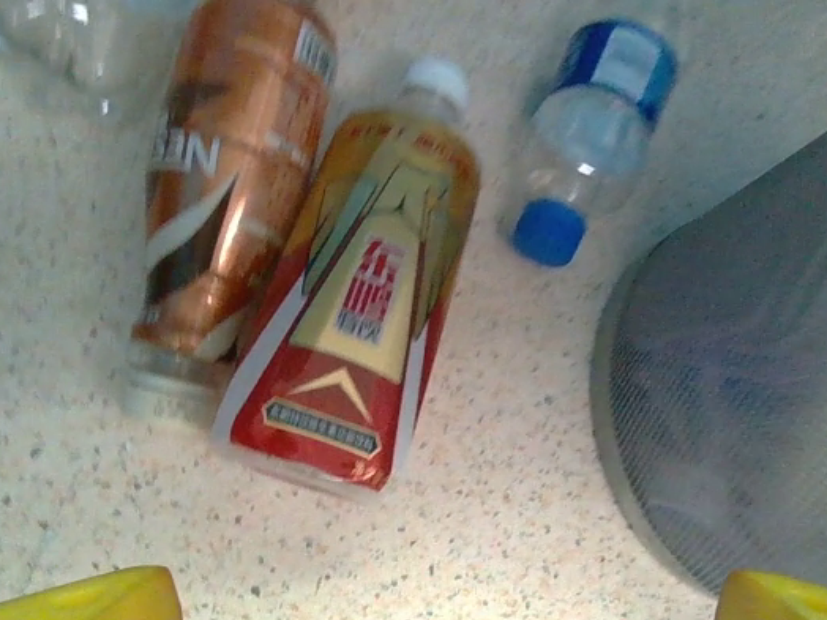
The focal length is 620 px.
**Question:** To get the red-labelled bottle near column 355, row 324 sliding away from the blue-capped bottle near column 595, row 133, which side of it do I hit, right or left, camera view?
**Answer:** Right

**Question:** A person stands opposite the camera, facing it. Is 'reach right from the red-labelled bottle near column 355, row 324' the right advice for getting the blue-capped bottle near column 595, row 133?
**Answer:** No

